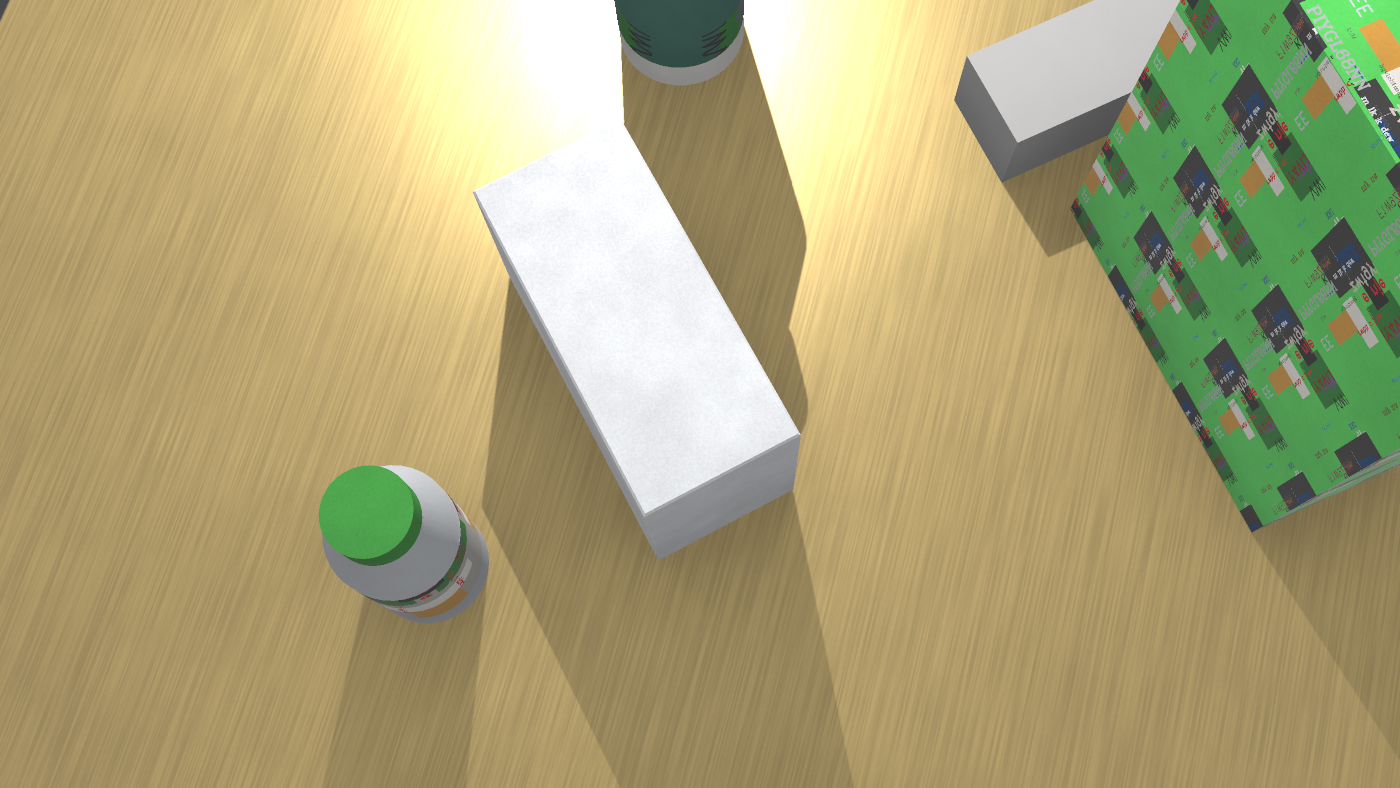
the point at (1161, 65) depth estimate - 462 mm
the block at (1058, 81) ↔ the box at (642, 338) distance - 201 mm
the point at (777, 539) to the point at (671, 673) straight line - 64 mm
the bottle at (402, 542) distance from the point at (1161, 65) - 284 mm
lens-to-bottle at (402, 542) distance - 456 mm
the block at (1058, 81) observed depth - 559 mm
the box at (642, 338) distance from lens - 485 mm
